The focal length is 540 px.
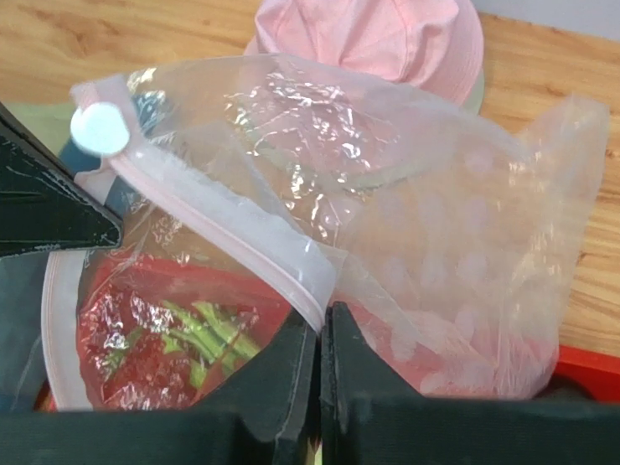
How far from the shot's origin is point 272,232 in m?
0.10

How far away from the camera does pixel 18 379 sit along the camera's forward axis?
41.6 cm

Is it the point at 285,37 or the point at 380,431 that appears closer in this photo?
the point at 380,431

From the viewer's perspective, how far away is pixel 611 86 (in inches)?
23.47

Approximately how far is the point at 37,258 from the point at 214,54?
30.9 centimetres

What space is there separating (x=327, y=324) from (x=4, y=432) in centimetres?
9.2

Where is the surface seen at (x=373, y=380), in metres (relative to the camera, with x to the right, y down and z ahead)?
(0.011, 0.025, 0.089)

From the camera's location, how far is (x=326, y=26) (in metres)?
0.49

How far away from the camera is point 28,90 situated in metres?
0.59

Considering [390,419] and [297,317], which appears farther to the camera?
[297,317]

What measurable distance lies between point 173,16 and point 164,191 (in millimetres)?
592

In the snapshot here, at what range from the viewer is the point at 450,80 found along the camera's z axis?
50.8cm

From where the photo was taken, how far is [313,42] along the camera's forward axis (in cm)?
49.8

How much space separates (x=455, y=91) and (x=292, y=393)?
0.49 m

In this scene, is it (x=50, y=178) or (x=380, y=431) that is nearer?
(x=380, y=431)

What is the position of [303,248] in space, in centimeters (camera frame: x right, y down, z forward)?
(-0.1, 0.3, 10.1)

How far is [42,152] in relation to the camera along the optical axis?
225mm

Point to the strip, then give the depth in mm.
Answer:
[216, 221], 102 mm
